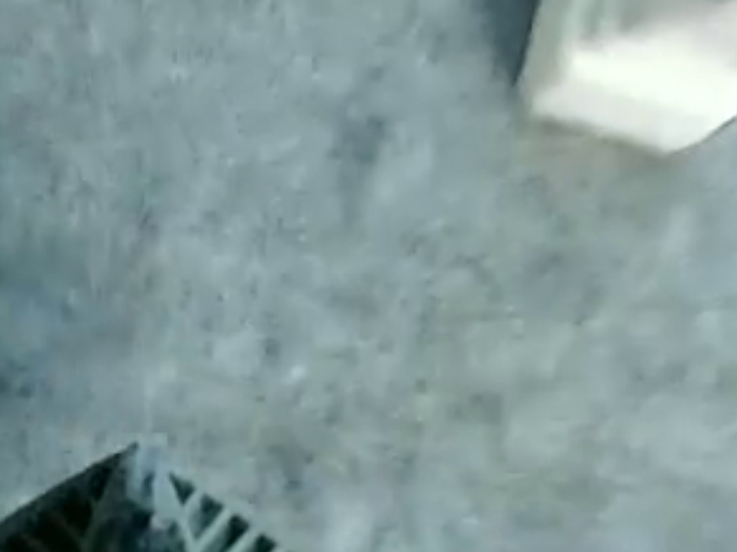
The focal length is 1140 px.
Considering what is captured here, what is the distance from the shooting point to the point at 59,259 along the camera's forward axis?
0.227 metres

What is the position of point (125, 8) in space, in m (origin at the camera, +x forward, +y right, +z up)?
(0.245, -0.052, 0.058)

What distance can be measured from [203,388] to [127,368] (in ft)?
0.053

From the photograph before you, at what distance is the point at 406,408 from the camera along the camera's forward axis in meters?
0.206

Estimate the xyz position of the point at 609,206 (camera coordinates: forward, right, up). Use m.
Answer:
(0.213, 0.042, 0.012)

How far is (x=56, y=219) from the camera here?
230 millimetres

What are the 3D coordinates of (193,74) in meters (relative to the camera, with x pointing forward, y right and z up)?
(0.237, -0.036, 0.042)

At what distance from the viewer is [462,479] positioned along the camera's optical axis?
0.658 ft

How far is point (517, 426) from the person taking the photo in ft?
0.666

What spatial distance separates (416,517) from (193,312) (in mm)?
58

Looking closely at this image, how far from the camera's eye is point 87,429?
8.41 inches

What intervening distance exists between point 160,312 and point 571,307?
0.076m

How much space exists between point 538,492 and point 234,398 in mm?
57

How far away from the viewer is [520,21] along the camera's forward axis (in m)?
0.230

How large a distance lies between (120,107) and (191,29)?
0.074 ft

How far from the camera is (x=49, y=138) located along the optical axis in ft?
0.776

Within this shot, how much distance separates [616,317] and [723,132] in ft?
0.125

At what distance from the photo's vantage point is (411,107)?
0.227 m
